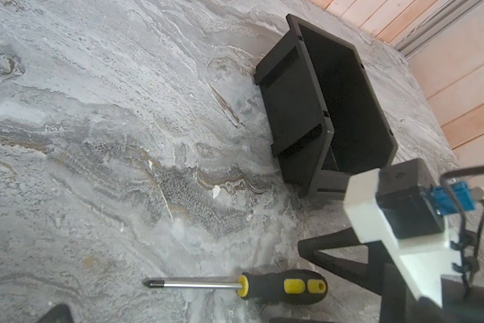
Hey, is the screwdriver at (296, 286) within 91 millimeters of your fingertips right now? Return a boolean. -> false
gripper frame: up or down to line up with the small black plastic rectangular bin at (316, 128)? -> down
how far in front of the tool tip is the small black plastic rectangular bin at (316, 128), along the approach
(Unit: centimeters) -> 21.1 centimeters
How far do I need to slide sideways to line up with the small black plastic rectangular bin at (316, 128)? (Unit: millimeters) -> right 66 millimeters
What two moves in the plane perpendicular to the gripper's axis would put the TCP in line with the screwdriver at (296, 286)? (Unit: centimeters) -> right 4.2 centimeters, down 14.2 centimeters
